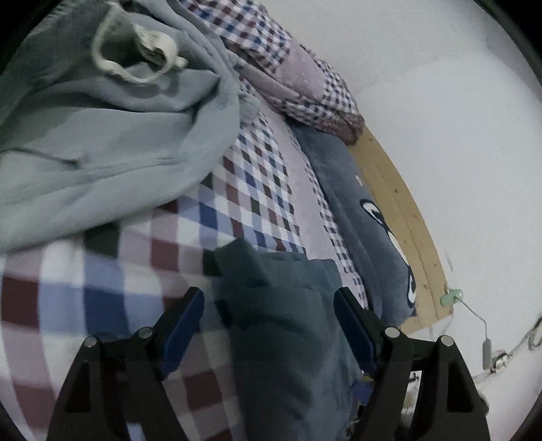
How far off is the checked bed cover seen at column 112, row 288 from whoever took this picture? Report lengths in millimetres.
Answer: 91 millimetres, roughly.
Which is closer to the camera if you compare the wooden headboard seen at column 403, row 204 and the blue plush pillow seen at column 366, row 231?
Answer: The blue plush pillow is in front.
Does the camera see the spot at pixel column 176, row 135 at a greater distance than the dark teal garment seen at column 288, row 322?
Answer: yes
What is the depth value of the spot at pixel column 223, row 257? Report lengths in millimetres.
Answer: Maybe 161 millimetres.
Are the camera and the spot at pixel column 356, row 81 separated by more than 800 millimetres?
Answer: yes
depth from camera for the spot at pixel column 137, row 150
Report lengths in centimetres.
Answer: About 12.8 centimetres.
